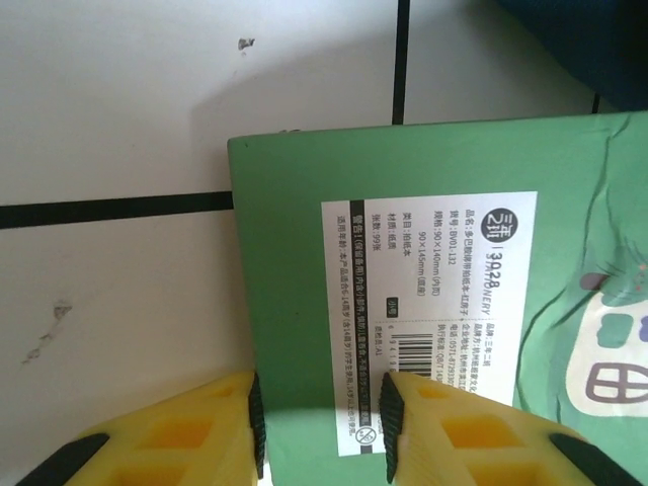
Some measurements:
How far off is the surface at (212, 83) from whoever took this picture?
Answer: 78 millimetres
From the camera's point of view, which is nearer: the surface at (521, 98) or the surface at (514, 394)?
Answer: The surface at (514, 394)
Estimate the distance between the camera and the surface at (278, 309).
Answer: 81 millimetres
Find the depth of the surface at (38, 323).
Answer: 72 millimetres
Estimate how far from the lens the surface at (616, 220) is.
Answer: 81 millimetres
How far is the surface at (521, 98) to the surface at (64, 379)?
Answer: 144 millimetres
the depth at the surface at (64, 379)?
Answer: 76 millimetres
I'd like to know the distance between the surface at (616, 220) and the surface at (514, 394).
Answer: 44 millimetres
